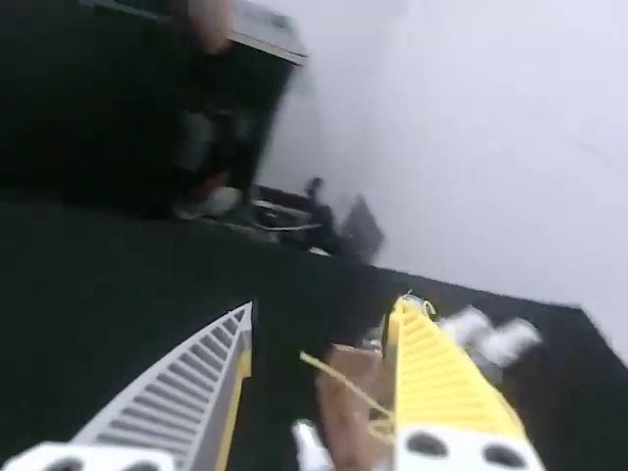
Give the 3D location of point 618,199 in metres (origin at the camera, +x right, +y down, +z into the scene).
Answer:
(0.526, -0.048, 0.742)

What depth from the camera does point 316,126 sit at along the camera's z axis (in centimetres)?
175.4

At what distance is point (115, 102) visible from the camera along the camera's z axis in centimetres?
75.5

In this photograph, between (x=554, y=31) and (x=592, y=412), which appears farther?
(x=554, y=31)

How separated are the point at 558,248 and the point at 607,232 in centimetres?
9.2

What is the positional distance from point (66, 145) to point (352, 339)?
591 mm

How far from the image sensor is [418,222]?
1.231m

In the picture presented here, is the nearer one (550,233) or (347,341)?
(347,341)

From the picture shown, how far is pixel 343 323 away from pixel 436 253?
69.9 centimetres

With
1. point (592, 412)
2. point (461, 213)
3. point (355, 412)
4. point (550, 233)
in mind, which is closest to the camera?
point (355, 412)

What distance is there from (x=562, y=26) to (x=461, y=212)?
432 millimetres

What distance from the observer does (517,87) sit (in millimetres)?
980

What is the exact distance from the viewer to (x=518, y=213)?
925 mm

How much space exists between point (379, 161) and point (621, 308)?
873 millimetres

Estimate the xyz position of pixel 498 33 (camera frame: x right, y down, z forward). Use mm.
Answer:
(464, -459, 1055)

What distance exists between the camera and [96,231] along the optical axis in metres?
0.480

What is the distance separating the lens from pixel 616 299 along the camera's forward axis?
0.720 m

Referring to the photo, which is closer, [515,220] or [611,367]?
[611,367]

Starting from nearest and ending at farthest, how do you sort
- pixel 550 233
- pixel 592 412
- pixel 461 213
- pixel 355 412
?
1. pixel 355 412
2. pixel 592 412
3. pixel 550 233
4. pixel 461 213

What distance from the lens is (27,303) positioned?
1.250ft

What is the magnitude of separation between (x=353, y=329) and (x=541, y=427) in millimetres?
236

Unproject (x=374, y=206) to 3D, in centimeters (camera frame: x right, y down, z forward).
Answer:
(23.9, -7.3, 146.7)

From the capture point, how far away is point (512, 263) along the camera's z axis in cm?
92.0
